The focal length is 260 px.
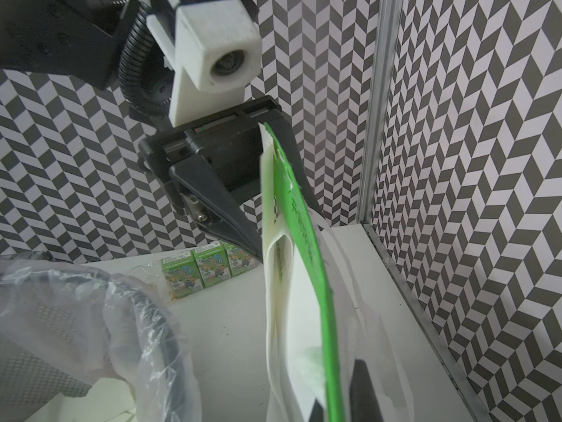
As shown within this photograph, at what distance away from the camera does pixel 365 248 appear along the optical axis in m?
0.596

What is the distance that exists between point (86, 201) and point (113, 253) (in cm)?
12.6

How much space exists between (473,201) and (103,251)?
73.0cm

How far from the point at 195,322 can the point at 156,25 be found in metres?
0.425

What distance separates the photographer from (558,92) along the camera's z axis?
0.204 m

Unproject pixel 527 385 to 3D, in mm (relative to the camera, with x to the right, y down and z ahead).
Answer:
(288, 192, 246)

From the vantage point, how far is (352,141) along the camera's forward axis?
0.601 metres

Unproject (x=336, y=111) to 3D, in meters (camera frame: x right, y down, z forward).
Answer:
(0.126, -0.201, 0.564)

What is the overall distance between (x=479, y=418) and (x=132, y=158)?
2.303 ft

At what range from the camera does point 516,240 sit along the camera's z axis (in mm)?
253

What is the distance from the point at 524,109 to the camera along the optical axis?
0.778 feet

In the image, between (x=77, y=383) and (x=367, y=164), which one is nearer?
(x=77, y=383)

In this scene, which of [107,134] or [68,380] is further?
[107,134]

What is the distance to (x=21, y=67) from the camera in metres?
0.211

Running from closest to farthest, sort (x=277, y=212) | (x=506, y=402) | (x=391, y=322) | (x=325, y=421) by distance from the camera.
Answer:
(x=325, y=421)
(x=277, y=212)
(x=506, y=402)
(x=391, y=322)

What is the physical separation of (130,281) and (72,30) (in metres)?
0.153

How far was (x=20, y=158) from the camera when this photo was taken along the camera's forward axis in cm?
53.2

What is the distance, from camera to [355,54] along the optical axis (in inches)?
20.03

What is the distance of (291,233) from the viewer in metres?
0.120

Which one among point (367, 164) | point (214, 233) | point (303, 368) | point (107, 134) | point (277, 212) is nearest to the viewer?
point (303, 368)

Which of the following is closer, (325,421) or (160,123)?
(325,421)

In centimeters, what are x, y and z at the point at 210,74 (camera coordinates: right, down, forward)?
(-3.3, -6.2, 13.9)

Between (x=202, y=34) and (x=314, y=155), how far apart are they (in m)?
0.500
